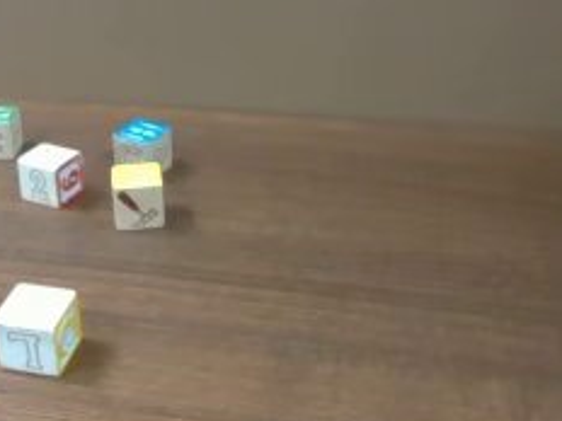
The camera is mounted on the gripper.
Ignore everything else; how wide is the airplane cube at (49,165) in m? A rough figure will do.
Just about 0.04 metres.
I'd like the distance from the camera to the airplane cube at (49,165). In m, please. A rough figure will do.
About 0.50 metres.
